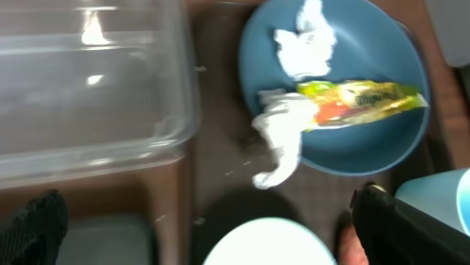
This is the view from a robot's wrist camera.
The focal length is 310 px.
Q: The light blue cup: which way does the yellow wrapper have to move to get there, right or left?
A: Right.
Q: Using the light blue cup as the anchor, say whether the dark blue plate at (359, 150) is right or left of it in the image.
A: Left.
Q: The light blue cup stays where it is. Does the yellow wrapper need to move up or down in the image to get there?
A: Down.
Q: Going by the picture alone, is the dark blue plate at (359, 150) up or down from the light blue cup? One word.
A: Up.
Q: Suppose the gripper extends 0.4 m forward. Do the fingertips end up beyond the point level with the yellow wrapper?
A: Yes.
